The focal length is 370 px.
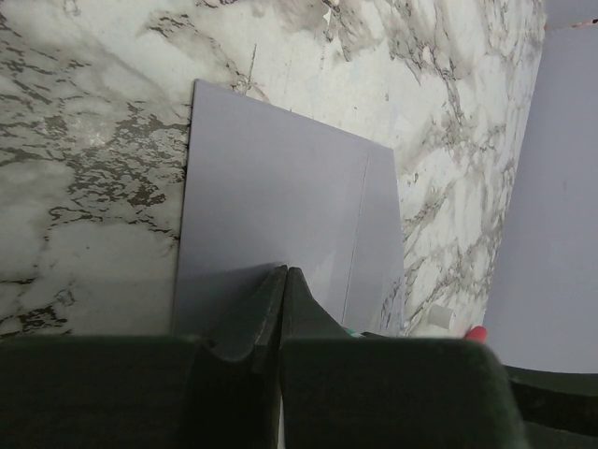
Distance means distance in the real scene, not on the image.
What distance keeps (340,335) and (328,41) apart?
0.12 meters

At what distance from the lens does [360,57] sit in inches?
6.79

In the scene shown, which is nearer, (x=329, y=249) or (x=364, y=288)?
(x=329, y=249)

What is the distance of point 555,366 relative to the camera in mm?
607

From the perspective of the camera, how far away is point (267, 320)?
9.1cm

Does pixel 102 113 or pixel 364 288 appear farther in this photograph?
pixel 364 288

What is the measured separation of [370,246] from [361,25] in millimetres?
116

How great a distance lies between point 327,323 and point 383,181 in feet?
0.47

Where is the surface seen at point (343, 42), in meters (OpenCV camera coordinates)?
(0.018, -0.082, 0.160)

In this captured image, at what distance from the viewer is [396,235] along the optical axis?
0.803 feet

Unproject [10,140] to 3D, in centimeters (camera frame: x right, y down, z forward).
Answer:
(-6.0, -1.8, 7.5)

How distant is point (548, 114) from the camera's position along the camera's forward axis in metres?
0.62

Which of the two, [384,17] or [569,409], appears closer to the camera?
[569,409]

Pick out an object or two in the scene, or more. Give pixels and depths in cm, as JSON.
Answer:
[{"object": "grey envelope", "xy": [271, 206], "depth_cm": 14.1}]

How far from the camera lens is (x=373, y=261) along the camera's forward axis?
22.3 cm

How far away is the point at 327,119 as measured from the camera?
0.529ft

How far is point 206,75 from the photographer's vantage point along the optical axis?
109 mm
